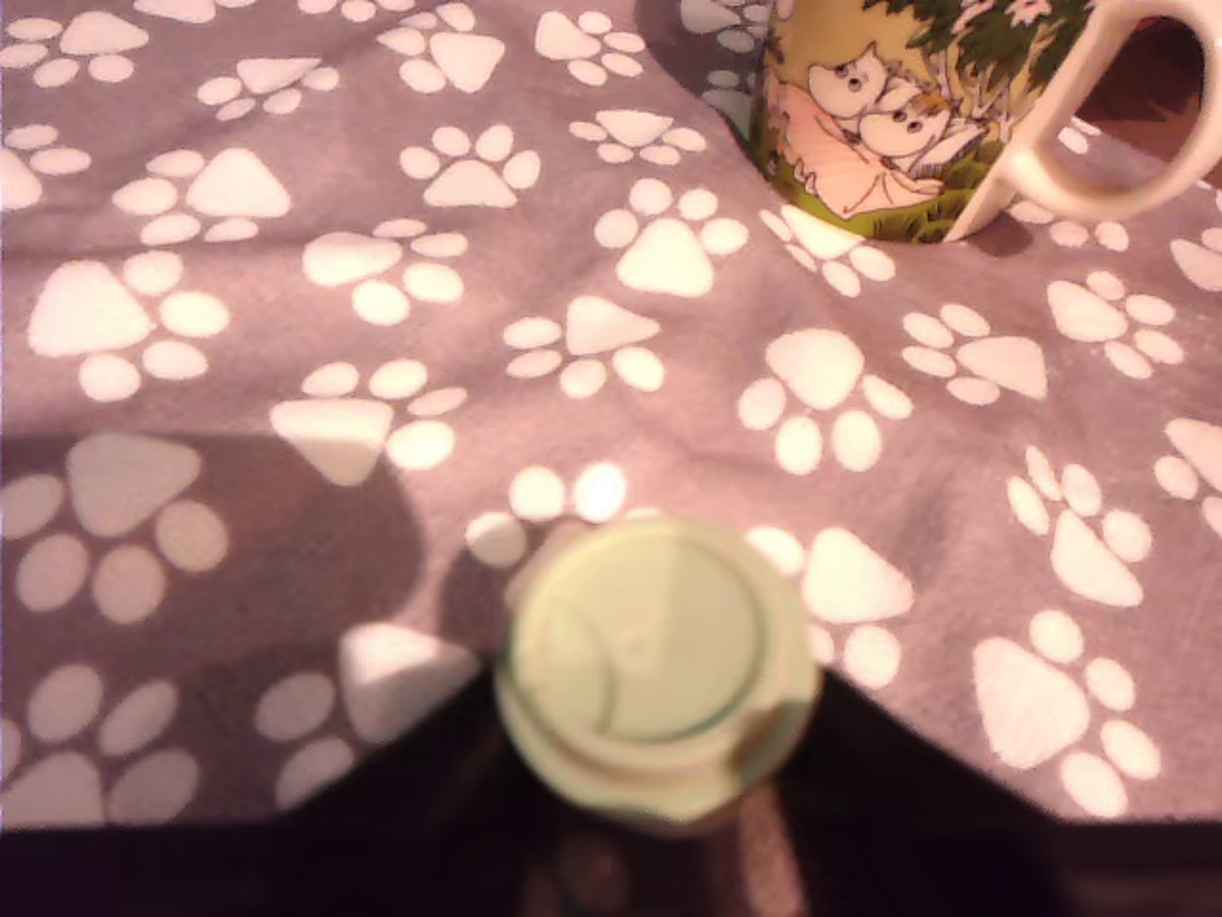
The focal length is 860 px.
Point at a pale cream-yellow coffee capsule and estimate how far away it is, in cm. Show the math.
Location: (657, 660)
Endpoints: (506, 640), (814, 706)
Apparent size = sqrt((814 - 506)**2 + (706 - 640)**2) = 315 px
True size ~ 3.3 cm
Depth = focal length * true size / apparent size = 860 * 3.3 / 315 = 9.0 cm
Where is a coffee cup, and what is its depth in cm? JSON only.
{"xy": [898, 104], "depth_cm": 18.0}
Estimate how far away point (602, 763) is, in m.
0.08
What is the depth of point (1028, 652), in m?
0.15
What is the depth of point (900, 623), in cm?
14.7
